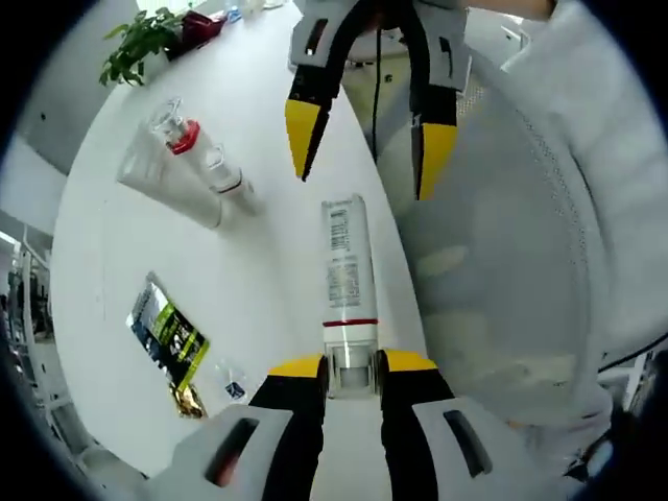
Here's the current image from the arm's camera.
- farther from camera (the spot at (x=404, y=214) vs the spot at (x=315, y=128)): The spot at (x=404, y=214).
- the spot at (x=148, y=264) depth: 26.3 cm.
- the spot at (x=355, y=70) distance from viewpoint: 125.8 cm.
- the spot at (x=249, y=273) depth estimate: 26.2 cm.
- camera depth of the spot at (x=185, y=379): 22.6 cm.
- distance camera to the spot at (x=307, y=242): 27.1 cm.
